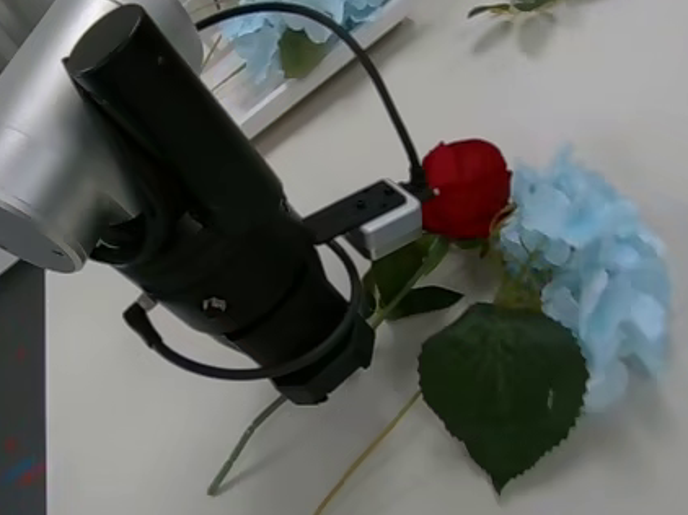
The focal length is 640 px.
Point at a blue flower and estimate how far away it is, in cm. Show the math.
Pixel: (589, 258)
Endpoints: (532, 168), (653, 375)
Apparent size = sqrt((653 - 532)^2 + (375 - 168)^2) = 240 px
Real size ≈ 13.0 cm
Distance = focal length * real size / apparent size = 640 * 13.0 / 240 = 34.7 cm
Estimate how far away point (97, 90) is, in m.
0.244
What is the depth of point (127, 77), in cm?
24.1
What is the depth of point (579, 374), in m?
0.323
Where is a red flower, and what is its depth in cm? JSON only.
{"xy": [463, 184], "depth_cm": 38.6}
